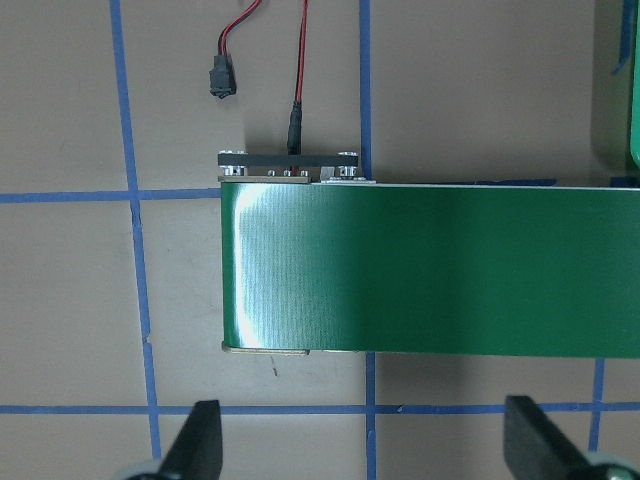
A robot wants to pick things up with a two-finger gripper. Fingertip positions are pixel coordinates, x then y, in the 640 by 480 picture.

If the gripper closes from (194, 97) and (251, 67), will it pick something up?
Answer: Yes

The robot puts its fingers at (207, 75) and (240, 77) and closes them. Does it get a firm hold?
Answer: Yes

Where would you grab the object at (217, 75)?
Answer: [[202, 77], [244, 77]]

